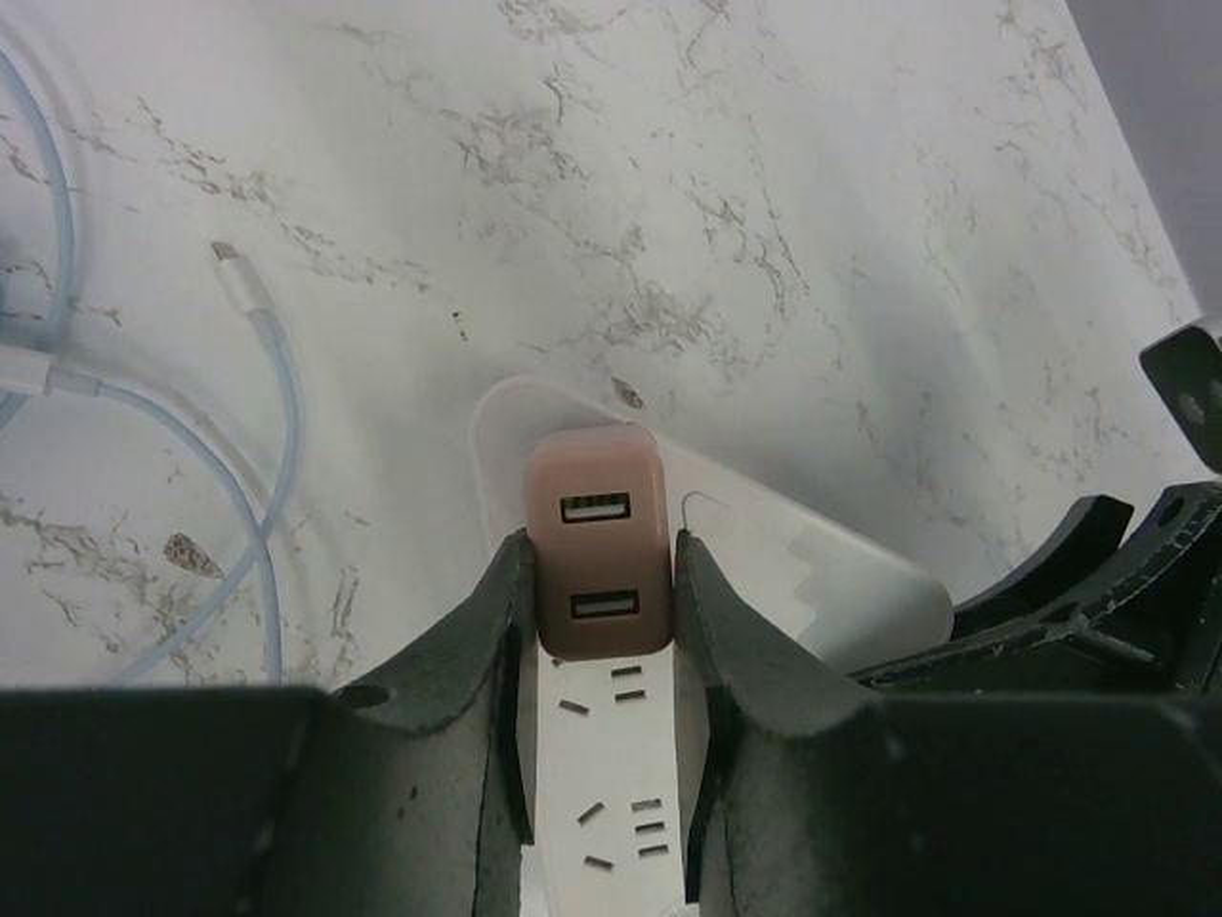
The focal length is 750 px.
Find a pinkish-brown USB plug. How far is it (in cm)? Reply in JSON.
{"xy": [596, 488], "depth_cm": 13.2}
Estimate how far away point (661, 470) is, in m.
0.135
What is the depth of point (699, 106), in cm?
25.1
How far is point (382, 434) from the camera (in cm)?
20.6
